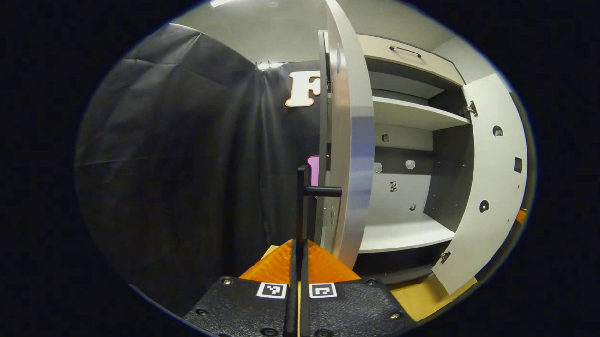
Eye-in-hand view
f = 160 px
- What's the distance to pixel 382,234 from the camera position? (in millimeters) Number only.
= 443
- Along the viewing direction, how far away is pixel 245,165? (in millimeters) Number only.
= 838
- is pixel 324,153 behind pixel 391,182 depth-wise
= No
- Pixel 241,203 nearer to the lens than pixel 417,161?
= No
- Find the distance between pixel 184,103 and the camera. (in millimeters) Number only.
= 425
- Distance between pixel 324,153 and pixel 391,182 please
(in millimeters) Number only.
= 407
